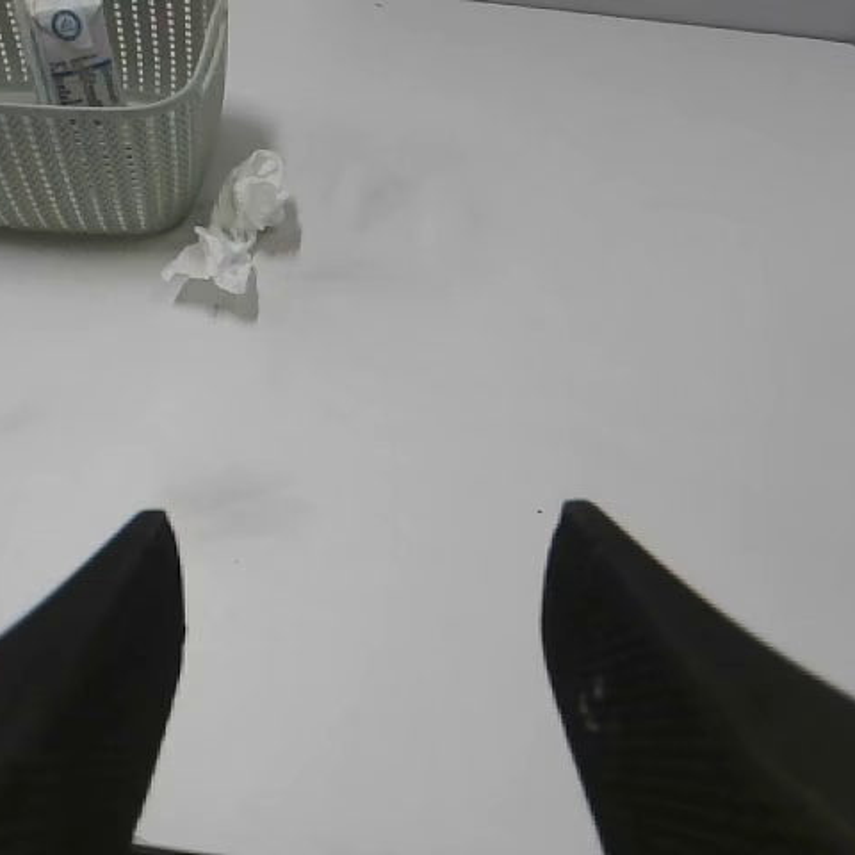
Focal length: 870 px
<question>What is the basket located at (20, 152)'s position relative to the fingertips, in the tool frame in centimeters? No need to be exact.</question>
<answer>Using the gripper's own axes, the move from the fingertips to the basket is 16 centimeters left, 1 centimeter up and 33 centimeters forward.</answer>
